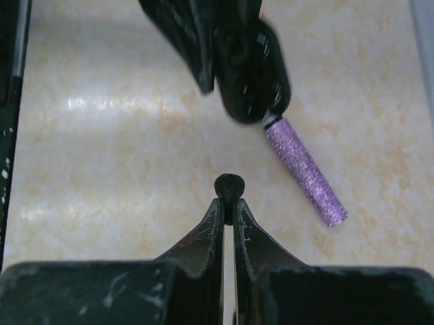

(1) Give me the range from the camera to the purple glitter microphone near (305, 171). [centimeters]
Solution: about 43.9 cm
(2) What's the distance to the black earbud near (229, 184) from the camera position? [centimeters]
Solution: about 14.4 cm
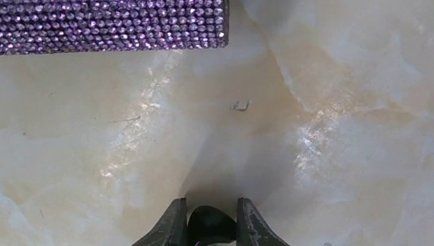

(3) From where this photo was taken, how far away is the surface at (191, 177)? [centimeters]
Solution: about 14.7 cm
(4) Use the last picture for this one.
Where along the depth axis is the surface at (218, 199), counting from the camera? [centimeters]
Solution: about 14.9 cm
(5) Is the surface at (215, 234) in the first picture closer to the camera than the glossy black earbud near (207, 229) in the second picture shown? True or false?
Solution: true
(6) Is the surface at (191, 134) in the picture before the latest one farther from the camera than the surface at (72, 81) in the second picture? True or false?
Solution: true
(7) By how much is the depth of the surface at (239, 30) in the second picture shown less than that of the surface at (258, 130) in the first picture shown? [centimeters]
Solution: 35.2 cm
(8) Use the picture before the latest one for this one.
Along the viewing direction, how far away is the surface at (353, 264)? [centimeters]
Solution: about 45.7 cm
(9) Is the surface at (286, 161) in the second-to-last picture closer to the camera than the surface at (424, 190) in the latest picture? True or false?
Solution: false
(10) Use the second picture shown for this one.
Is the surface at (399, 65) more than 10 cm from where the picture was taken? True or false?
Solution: true
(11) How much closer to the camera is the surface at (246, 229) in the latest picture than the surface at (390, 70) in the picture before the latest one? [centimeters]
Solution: 43.8 cm
